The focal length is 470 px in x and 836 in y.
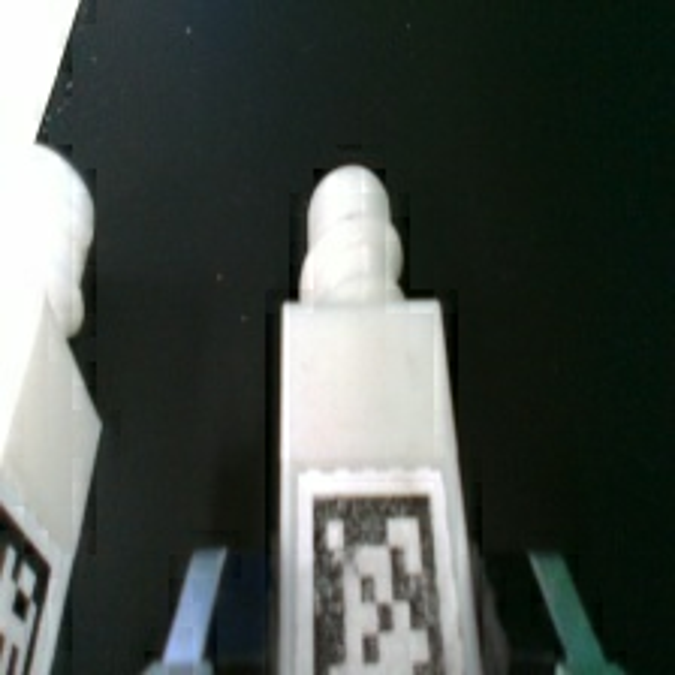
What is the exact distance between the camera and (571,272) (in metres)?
0.129

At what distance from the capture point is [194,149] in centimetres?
13.6

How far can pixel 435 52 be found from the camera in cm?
15.5

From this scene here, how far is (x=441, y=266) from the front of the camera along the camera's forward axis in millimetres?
127

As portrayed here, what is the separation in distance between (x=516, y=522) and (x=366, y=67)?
90mm

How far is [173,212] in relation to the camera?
5.05 inches

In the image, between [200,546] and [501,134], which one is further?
[501,134]

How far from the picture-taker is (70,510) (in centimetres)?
9.3

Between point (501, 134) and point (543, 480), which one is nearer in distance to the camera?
point (543, 480)

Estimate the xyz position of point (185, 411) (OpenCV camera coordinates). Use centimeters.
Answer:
(-3.6, 1.0, 10.9)

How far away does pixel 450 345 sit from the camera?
119 mm

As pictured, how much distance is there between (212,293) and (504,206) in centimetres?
8.2

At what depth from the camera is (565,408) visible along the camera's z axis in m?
0.115

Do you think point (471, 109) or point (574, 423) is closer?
point (574, 423)

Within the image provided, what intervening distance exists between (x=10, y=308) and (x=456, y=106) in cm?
11.9

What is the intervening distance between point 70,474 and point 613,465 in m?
0.117

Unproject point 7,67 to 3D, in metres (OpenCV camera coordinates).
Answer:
(-0.101, -0.045, 0.143)

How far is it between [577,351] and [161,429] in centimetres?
10.2

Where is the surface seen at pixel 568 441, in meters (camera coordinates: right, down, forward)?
(0.053, 0.015, 0.113)

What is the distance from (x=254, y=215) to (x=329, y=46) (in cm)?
4.6

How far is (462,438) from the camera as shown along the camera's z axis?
0.111 meters
